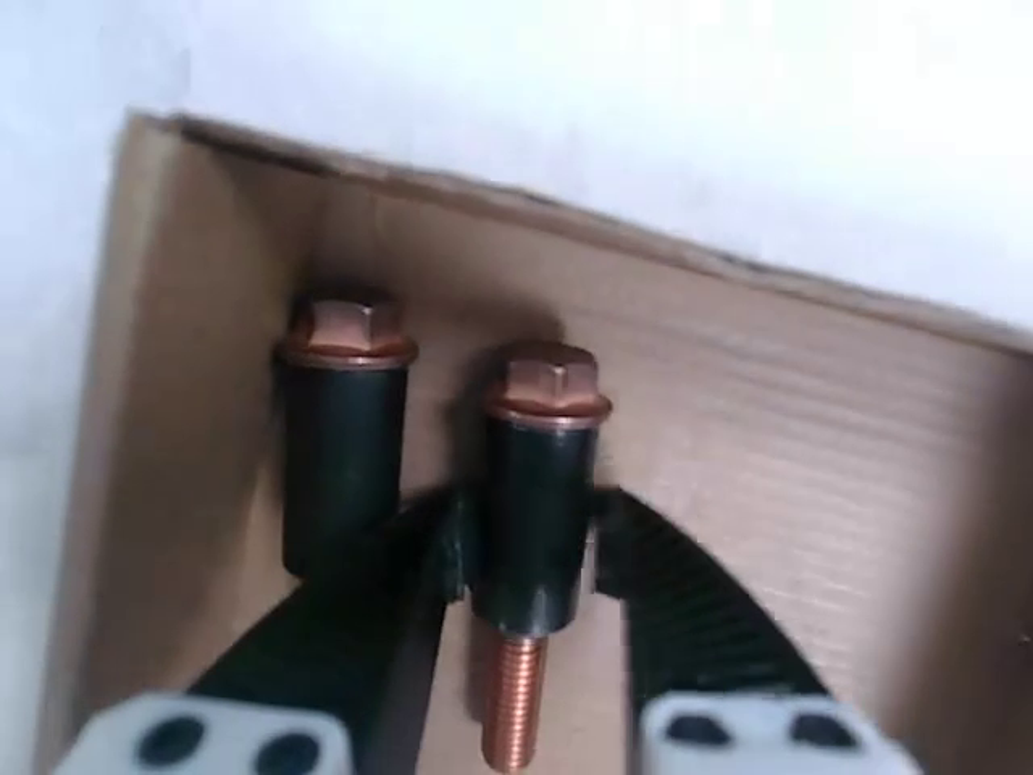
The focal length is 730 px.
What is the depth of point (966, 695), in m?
0.135
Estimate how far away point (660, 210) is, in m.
0.115
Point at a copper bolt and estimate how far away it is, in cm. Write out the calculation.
Location: (349, 331)
Edge pixels: (291, 329), (401, 329)
Apparent size = 401 − 291 = 110 px
True size ≈ 1.6 cm
Distance = focal length × true size ÷ apparent size = 730 × 1.6 ÷ 110 = 10.6 cm
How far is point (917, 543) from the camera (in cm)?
12.8
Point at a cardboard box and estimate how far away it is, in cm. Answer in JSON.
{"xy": [833, 435], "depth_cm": 12.3}
